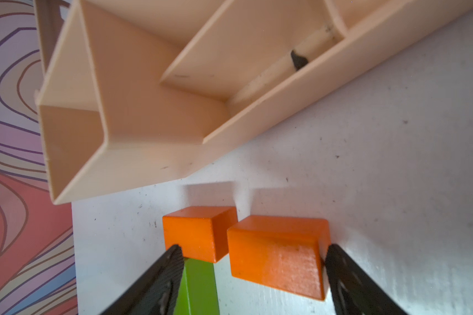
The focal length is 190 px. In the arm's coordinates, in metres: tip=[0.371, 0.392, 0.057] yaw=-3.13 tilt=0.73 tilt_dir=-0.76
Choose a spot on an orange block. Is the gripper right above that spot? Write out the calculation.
Orange block: at (277, 247)
Going straight down, the gripper lands at: (271, 243)
Error right in the image ≈ 0.004 m
Error up in the image ≈ -0.001 m
Image right, in the arm's axes = (cos(yaw), sin(yaw)) = (cos(-3.13), sin(-3.13)) = (-1.000, -0.012)
Image up, in the arm's axes = (-sin(yaw), cos(yaw)) = (0.012, -1.000)
Move = error right * image right + error up * image up = 0.004 * (-1.000, -0.012) + (-0.001) * (0.012, -1.000) = (-0.004, 0.001) m
New position = tip + move = (0.371, 0.392) + (-0.004, 0.001) = (0.367, 0.393) m
Length of the move = sqrt((-0.004)^2 + 0.001^2) = 0.004 m
Lined up (within 0.02 m)? 0.004 < 0.02, so yes
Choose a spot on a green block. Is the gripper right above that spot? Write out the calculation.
Green block: at (197, 291)
Going straight down, the gripper lands at: (271, 243)
Error right in the image ≈ -0.075 m
Error up in the image ≈ -0.059 m
Image right, in the arm's axes = (cos(yaw), sin(yaw)) = (cos(-3.13), sin(-3.13)) = (-1.000, -0.012)
Image up, in the arm's axes = (-sin(yaw), cos(yaw)) = (0.012, -1.000)
Move = error right * image right + error up * image up = -0.075 * (-1.000, -0.012) + (-0.059) * (0.012, -1.000) = (0.074, 0.060) m
New position = tip + move = (0.371, 0.392) + (0.074, 0.060) = (0.445, 0.452) m
Length of the move = sqrt(0.074^2 + 0.060^2) = 0.095 m
Lined up (within 0.02 m)? 0.095 >= 0.02, so no
